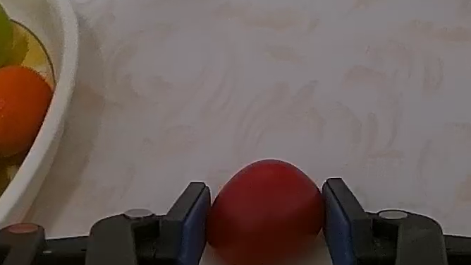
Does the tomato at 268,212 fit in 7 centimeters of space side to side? Yes
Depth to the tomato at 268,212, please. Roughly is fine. Close to 14 centimeters.
